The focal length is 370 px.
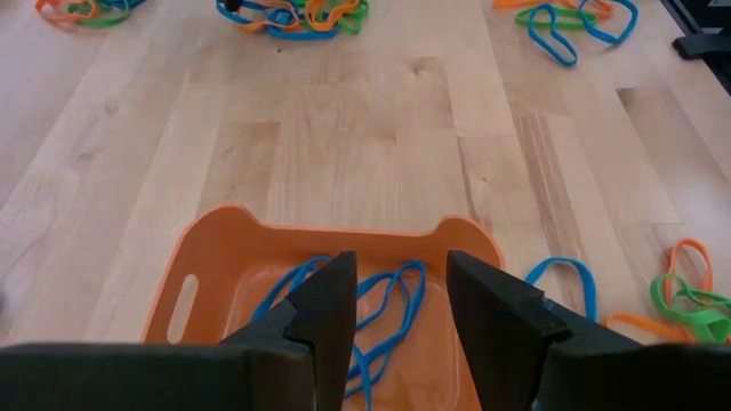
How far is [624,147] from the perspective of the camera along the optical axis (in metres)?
0.277

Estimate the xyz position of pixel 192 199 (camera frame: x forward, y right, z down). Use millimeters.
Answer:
(261, -125, -7)

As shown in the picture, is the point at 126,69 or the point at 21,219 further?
the point at 126,69

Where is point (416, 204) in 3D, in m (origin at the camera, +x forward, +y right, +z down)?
(0.255, 0.033, -0.003)

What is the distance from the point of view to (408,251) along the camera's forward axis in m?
0.211

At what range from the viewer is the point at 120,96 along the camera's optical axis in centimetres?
31.8

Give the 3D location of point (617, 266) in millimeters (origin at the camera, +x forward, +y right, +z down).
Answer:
(228, 155, 36)

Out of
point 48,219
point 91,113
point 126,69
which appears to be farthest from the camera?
point 126,69

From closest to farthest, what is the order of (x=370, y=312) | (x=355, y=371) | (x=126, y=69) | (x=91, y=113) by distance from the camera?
(x=355, y=371) < (x=370, y=312) < (x=91, y=113) < (x=126, y=69)

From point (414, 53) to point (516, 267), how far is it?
218mm

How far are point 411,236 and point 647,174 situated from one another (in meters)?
0.194

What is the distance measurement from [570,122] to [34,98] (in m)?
0.452

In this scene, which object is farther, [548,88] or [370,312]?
[548,88]

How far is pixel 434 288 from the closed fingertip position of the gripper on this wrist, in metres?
0.116

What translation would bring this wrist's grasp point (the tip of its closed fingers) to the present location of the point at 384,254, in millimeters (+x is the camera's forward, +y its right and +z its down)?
(105, -1, 7)

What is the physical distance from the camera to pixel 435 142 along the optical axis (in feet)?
0.932

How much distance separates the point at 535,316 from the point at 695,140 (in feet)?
1.027

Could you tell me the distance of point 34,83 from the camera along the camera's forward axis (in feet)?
1.080

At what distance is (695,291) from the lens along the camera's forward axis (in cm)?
21.2

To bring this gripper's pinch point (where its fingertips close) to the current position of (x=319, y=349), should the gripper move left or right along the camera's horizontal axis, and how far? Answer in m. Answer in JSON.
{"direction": "left", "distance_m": 0.018}

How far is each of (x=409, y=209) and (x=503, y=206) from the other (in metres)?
0.064

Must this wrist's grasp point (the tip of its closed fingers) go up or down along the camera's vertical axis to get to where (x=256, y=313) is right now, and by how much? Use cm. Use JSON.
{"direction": "down", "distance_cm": 4.1}

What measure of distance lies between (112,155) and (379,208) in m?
0.212

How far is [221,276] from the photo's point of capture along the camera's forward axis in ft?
0.678

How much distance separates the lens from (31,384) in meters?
0.035

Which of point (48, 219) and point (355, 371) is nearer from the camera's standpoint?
point (355, 371)

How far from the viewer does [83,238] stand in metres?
0.246
